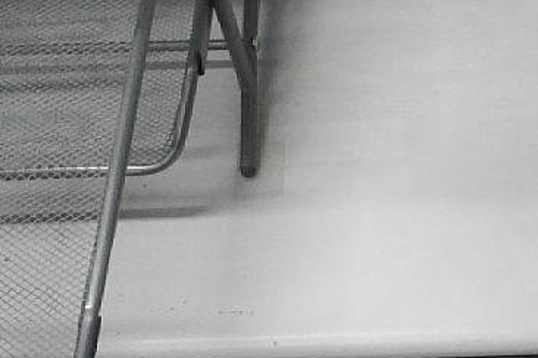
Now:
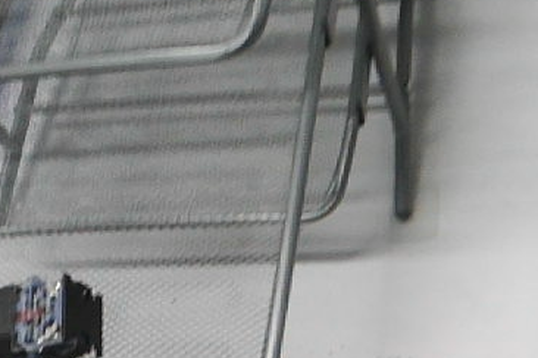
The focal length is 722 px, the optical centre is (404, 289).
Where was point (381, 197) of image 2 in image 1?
[227, 154]
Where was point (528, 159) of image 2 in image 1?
[372, 119]
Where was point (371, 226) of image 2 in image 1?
[216, 183]
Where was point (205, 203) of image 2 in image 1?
[35, 156]
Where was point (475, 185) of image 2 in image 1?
[321, 143]
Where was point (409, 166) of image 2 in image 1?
[254, 123]
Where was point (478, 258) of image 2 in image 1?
[323, 214]
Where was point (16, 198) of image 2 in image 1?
out of view
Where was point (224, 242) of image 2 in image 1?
[57, 198]
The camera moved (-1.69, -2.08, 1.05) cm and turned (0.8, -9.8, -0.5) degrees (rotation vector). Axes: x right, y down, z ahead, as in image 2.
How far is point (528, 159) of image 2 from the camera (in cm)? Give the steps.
Match in image 1: (372, 119)
Lens distortion: small
Corrected for the turn = (372, 119) rotated by (-0.8, 9.8, 0.5) degrees = (497, 129)
Shift in x = 497 - 528 = -31 px
Pixels from centre = 497 - 404 = 93 px
Depth = (focal length * move right - pixels from centre * move ahead) / shift = (722 * (-1.69) - 93 * 1.05) / (-31) = (-1220.18 - 97.65) / (-31) = -1317.83 / (-31) = 42.5 cm
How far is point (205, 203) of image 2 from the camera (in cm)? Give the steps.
Match in image 1: (35, 156)
Lens distortion: small
Corrected for the turn = (35, 156) rotated by (-0.8, 9.8, 0.5) degrees = (181, 173)
Shift in y = 173 - 203 = -30 px
Pixels from centre = 173 - 289 = -116 px
Depth = (focal length * move down - pixels from centre * move ahead) / shift = (722 * (-2.08) - (-116) * 1.05) / (-30) = (-1501.76 - (-121.8)) / (-30) = -1379.96 / (-30) = 46.0 cm
